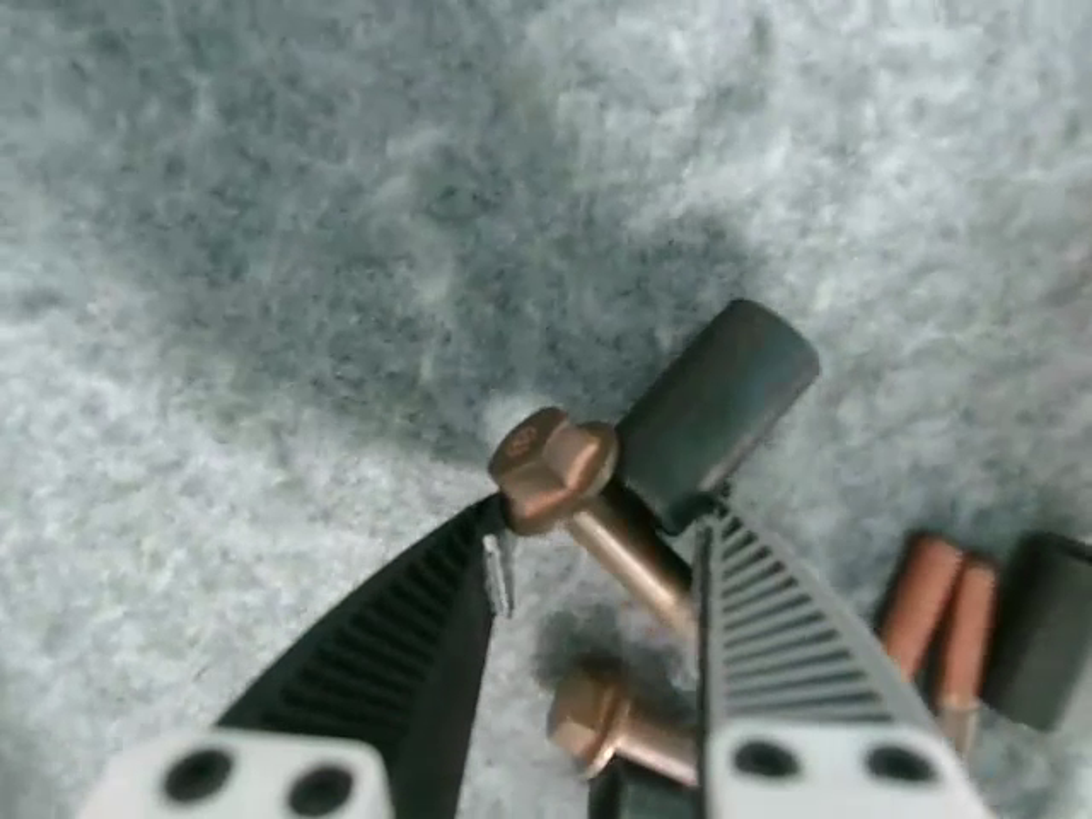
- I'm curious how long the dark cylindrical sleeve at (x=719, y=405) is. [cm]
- 3.4 cm.
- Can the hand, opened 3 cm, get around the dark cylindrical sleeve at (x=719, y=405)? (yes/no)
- Yes.
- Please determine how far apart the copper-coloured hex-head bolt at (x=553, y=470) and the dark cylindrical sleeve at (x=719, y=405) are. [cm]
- 2.9 cm.
